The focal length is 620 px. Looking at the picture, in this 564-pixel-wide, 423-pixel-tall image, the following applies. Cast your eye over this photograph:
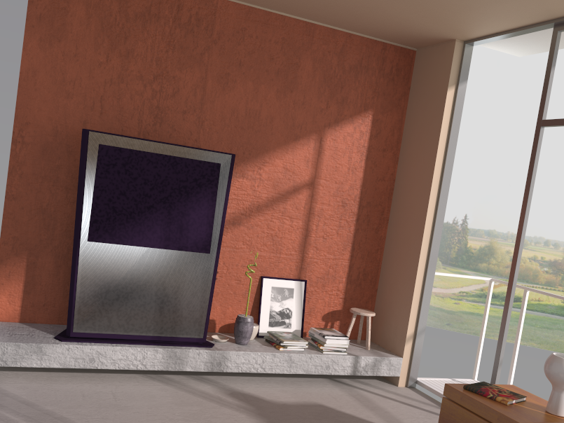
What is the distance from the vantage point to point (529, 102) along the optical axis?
21.3m

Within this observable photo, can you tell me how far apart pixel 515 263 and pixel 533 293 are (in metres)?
17.9

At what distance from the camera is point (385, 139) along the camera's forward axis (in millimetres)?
6060

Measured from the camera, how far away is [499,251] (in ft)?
70.5

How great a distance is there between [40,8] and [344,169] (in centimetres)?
293

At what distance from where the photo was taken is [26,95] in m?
4.74

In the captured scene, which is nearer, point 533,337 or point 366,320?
point 366,320

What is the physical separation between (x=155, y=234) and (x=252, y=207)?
108 centimetres

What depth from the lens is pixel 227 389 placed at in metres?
4.85

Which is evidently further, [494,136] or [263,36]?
[494,136]

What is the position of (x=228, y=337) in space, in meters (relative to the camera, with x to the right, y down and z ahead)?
(-0.47, 1.11, 5.43)

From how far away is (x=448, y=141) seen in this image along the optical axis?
18.5 feet

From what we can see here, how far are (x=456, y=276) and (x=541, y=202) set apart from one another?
1691 centimetres

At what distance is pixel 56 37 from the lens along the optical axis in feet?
15.7

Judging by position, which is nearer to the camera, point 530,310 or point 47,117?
point 47,117

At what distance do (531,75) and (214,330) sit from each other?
19.0m

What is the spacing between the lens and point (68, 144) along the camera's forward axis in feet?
16.1

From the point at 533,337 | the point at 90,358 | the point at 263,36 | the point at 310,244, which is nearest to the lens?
the point at 90,358

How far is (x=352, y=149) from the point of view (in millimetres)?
5926

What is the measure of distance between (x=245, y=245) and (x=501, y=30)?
279cm

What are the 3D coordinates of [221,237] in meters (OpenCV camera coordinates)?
(-0.50, 0.21, 5.04)

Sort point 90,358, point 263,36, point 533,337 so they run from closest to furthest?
point 90,358 → point 263,36 → point 533,337

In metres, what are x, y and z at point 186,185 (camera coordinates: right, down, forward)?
(-0.75, -0.20, 4.89)
